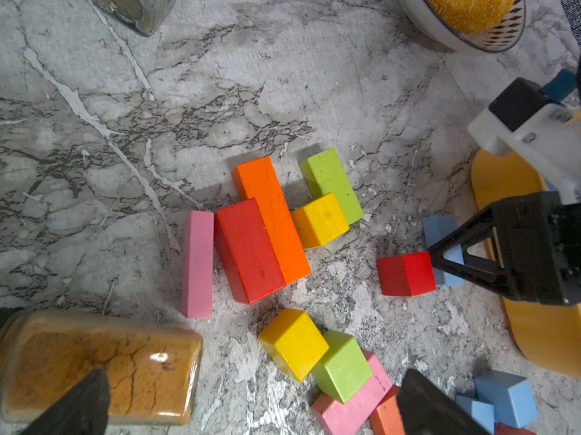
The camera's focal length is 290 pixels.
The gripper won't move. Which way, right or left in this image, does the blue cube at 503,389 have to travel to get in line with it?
left

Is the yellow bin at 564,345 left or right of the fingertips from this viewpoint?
right

